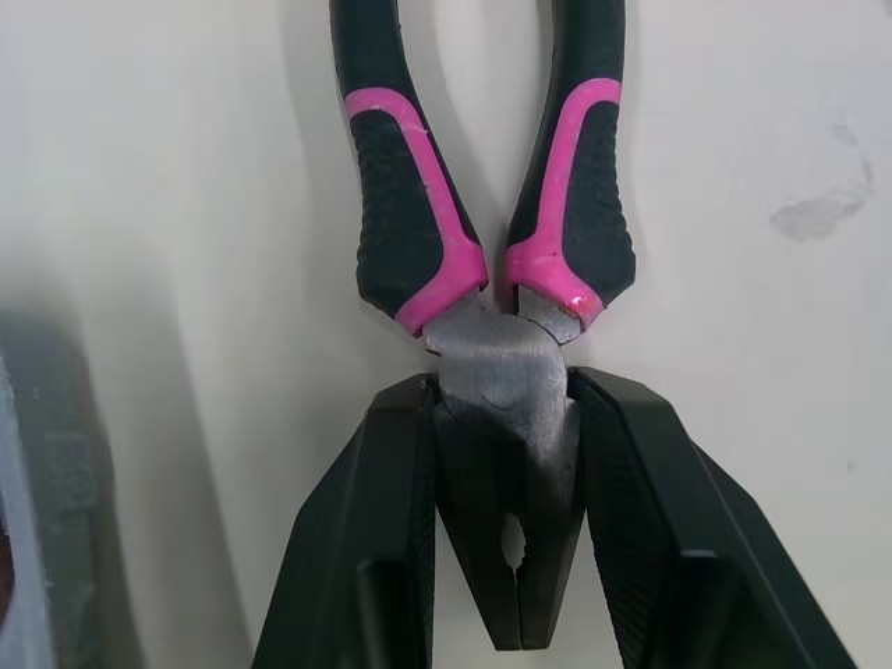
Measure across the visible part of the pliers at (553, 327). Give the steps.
True span ≈ 10.1 cm
Endpoints: (553, 66), (553, 634)
Apparent span = 634 - 66 = 568 px
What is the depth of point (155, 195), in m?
0.109
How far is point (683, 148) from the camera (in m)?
0.112
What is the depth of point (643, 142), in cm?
11.2
